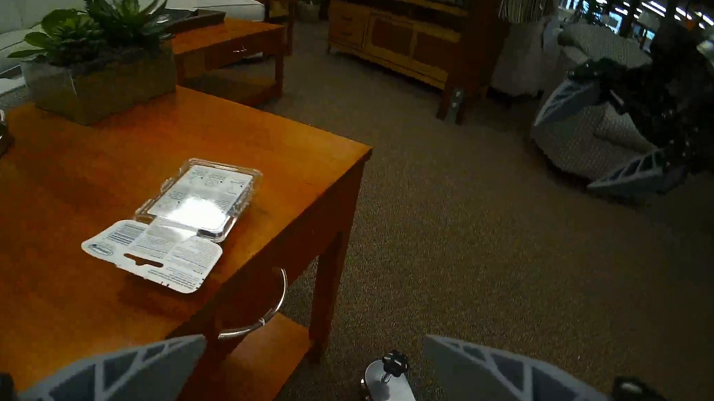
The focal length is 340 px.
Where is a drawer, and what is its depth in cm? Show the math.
Position in the image: (349, 18)
Opposite edges: (341, 42), (351, 4)
Span in the image = √((351 - 341)² + (42 - 4)²) = 39 px
True span ≈ 34.0 cm
Distance from the camera = focal length · true span / span in the image = 340 · 34.0 / 39 = 296.4 cm
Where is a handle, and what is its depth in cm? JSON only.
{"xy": [232, 335], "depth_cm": 32.5}
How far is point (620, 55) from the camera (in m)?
1.338
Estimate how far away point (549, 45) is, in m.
2.208
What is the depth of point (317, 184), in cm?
40.4
